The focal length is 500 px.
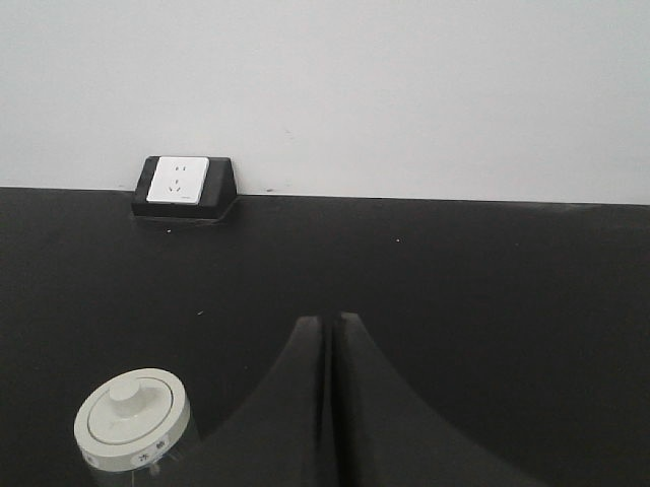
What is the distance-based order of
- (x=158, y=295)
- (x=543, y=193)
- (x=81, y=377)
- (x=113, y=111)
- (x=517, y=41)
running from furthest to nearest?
(x=113, y=111) > (x=543, y=193) > (x=517, y=41) > (x=158, y=295) > (x=81, y=377)

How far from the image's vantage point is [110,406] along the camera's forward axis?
0.375 metres

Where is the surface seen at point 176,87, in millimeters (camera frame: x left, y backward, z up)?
(239, -797, 222)

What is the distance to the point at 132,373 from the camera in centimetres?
39.9

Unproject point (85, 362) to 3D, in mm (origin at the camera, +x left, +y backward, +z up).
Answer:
(256, -536, -143)

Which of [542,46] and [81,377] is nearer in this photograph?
[81,377]

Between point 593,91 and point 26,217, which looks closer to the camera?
point 593,91

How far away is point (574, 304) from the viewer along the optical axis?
57.9cm

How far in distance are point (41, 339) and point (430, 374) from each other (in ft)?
1.413

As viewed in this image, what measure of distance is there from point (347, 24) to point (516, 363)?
49.0 cm

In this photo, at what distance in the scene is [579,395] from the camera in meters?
0.468

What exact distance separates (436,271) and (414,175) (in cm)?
21.2

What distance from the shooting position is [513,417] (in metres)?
0.450

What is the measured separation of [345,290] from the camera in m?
0.622

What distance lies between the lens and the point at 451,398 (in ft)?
1.547

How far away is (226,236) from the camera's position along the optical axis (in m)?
0.755

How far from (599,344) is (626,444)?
0.123 meters

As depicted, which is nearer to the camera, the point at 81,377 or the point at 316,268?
the point at 81,377

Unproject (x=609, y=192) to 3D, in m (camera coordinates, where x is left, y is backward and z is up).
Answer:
(-0.427, -0.769, 0.054)

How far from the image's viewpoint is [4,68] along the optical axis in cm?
83.1

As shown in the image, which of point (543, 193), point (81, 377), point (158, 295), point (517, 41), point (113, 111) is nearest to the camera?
point (81, 377)

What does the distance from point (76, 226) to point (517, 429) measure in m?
0.693

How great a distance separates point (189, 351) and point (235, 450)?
1.649 feet
